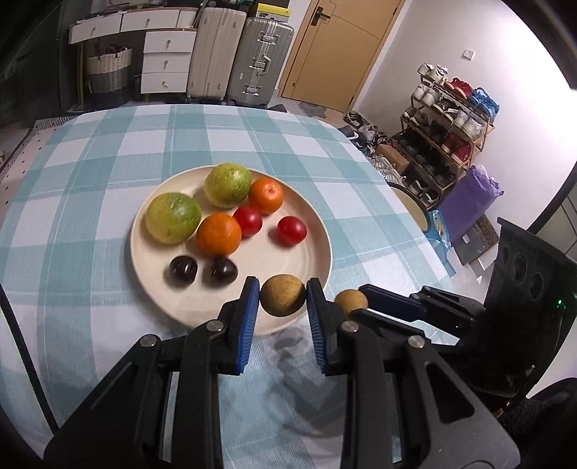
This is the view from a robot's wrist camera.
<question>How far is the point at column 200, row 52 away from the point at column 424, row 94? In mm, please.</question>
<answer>1619 millimetres.</answer>
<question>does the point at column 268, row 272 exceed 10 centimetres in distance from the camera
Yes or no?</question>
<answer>Yes.</answer>
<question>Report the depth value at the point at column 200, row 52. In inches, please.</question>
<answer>41.4 inches.</answer>
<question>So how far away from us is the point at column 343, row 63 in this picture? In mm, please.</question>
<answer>1787 millimetres.</answer>
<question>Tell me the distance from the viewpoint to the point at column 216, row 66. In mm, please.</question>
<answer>1168 millimetres.</answer>
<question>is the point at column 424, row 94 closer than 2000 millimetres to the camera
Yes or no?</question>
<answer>Yes.</answer>
